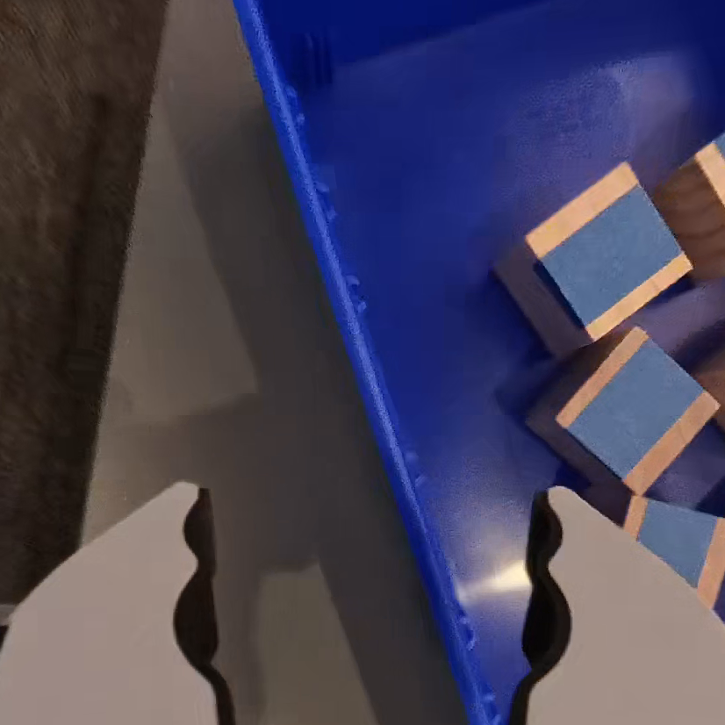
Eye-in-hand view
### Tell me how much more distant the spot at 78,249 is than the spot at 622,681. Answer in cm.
~91.6 centimetres

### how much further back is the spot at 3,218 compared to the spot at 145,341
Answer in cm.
~73.3 centimetres

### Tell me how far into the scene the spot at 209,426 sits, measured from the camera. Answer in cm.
~25.6 centimetres

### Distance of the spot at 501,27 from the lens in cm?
~28.0 centimetres

